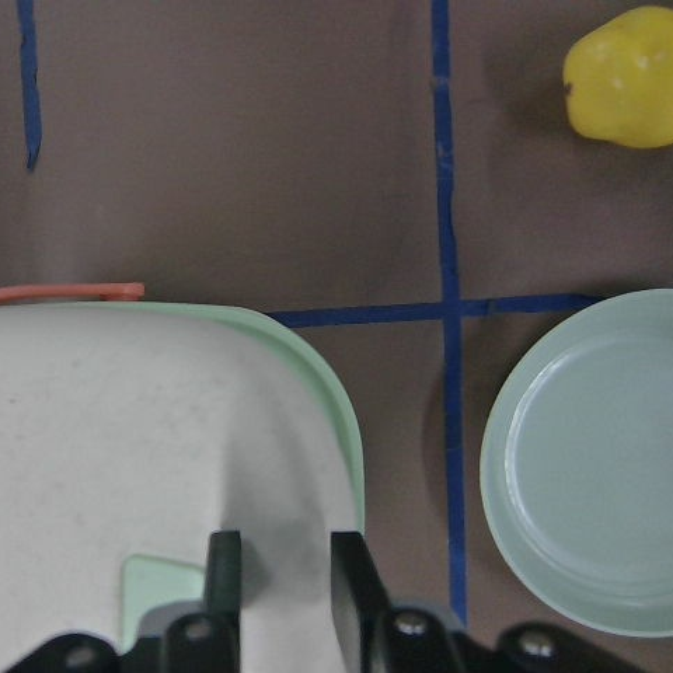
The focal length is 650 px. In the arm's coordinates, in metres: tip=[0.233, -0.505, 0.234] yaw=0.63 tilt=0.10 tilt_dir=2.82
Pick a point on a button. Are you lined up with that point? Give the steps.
Button: at (159, 581)
Spot straight below the gripper: (286, 562)
Error right in the image ≈ -0.036 m
Error up in the image ≈ -0.008 m
Image right, in the arm's axes = (cos(yaw), sin(yaw)) = (cos(0.63), sin(0.63)) = (0.808, 0.589)
Image up, in the arm's axes = (-sin(yaw), cos(yaw)) = (-0.589, 0.808)
Move = error right × image right + error up × image up = -0.036 × (0.808, 0.589) + (-0.008) × (-0.589, 0.808) = (-0.024, -0.028) m
Goal = tip + move = (0.233, -0.505) + (-0.024, -0.028) = (0.209, -0.533) m
Length of the move = √((-0.024)² + (-0.028)²) = 0.037 m
Lined up (within 0.02 m)? 0.037 ≥ 0.02, so no
